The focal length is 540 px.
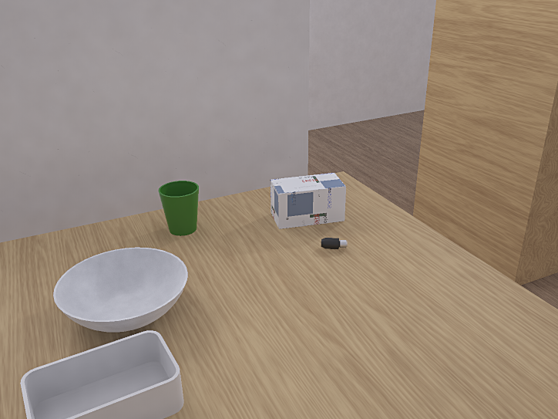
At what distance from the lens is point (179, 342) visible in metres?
0.721

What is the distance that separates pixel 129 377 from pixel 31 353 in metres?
0.151

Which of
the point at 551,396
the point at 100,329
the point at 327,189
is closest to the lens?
the point at 551,396

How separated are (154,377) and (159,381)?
0.010 metres

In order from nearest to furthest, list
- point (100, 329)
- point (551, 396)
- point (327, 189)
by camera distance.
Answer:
point (551, 396) → point (100, 329) → point (327, 189)

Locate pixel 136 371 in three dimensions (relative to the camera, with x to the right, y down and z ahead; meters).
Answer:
(-0.178, 0.202, 0.670)

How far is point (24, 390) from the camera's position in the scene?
58.1cm

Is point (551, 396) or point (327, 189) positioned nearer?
point (551, 396)

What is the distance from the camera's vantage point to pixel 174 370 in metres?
0.618

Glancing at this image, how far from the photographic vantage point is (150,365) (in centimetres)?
67.9

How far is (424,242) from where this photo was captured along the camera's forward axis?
0.951m

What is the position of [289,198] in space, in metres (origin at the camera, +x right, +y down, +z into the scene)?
(0.019, -0.020, 0.979)

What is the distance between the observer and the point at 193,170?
129.6cm

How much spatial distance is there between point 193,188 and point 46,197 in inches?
15.45

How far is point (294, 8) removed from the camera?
124.4cm

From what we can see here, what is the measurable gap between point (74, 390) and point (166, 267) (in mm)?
237

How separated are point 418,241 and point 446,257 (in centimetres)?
6.3

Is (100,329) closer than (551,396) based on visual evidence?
No

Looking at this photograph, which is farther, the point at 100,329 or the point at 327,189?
the point at 327,189

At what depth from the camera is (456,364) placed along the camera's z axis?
0.679 meters

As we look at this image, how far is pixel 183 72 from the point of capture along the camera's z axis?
3.905 ft

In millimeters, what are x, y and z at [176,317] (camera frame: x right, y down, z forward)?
(-148, 155, 771)

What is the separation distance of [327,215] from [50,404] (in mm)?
571
